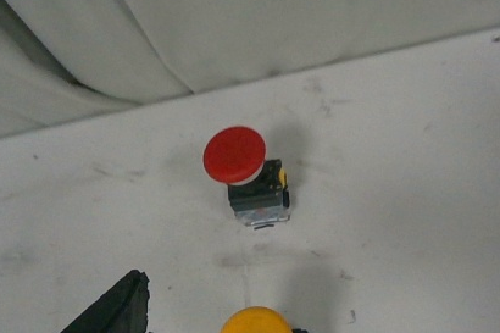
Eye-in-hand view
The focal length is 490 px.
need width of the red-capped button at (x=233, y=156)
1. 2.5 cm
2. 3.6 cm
2
